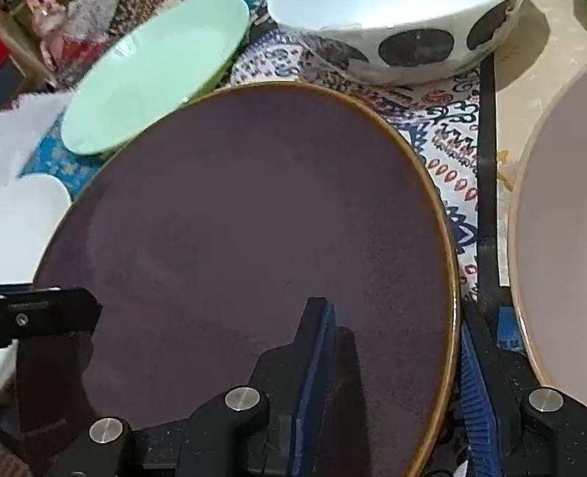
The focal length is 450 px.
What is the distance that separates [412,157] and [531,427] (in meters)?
0.088

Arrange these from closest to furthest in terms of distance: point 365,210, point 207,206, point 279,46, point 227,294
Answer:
point 365,210 → point 227,294 → point 207,206 → point 279,46

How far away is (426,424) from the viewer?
0.097 metres

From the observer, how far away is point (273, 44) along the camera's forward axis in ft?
0.891

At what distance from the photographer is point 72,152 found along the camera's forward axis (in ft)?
1.102

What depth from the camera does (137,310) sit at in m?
0.175

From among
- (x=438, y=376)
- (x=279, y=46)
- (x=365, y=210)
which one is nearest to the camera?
(x=438, y=376)

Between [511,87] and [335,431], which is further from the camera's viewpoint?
[511,87]

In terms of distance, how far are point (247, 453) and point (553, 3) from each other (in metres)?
0.272

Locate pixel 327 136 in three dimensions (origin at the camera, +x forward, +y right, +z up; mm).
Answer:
(157, 12, 36)

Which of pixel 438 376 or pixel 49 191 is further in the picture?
pixel 49 191

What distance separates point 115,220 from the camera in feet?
0.650

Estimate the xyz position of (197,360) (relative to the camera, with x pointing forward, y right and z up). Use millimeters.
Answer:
(151, -34, -42)

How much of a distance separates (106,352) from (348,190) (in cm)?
11.6

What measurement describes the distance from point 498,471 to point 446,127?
0.141 metres

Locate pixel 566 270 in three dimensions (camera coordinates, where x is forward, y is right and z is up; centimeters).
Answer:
(10.2, 7.0, -0.9)

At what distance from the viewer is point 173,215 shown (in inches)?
7.35

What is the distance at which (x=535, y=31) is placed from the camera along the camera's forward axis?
0.197 meters

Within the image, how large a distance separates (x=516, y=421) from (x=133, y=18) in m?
1.129

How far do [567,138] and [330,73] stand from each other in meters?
0.148

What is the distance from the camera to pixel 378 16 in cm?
25.6

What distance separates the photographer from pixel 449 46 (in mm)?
175
